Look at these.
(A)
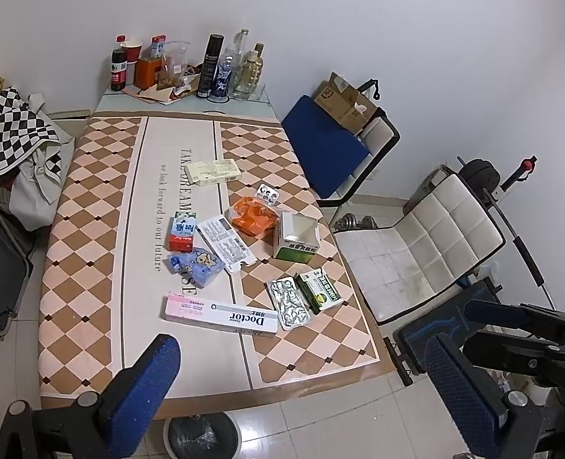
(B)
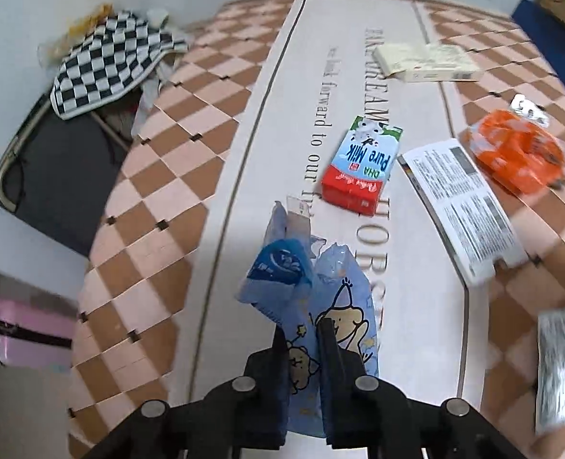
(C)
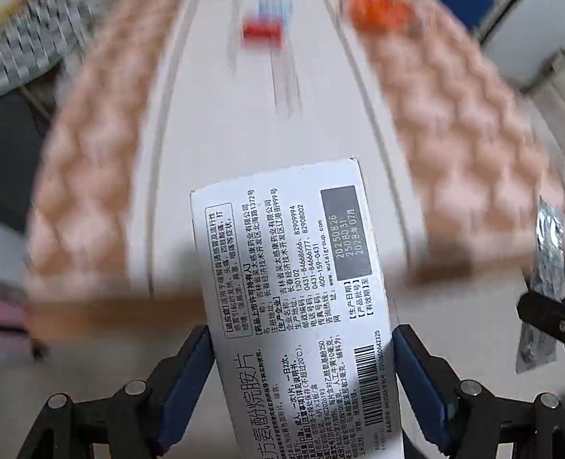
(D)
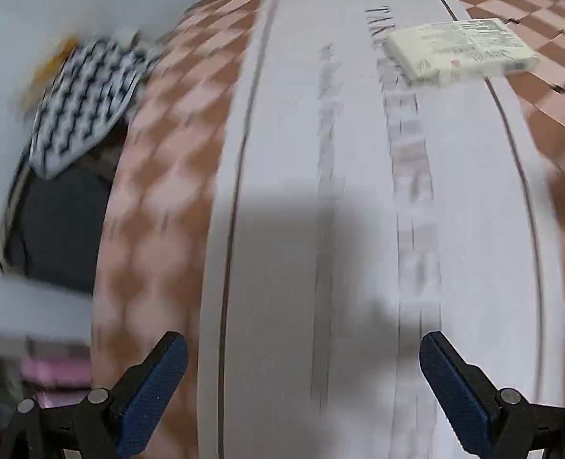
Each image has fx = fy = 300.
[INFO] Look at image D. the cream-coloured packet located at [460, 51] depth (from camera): 228 millimeters
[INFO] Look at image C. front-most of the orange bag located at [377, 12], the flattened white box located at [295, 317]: the flattened white box
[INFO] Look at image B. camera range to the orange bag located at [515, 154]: 247 millimeters
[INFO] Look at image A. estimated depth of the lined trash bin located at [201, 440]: 877 millimeters
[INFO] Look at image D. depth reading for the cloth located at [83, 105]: 711 millimeters
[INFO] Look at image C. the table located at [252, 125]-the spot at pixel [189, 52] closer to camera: the table located at [252, 125]
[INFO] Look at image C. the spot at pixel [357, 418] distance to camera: 104 millimeters
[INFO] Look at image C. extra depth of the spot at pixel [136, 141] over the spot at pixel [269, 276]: 198 millimeters
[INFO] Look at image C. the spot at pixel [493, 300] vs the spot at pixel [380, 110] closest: the spot at pixel [380, 110]
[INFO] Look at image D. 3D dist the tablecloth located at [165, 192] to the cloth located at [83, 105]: 735 millimeters
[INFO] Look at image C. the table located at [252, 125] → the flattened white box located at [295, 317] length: 255 millimeters
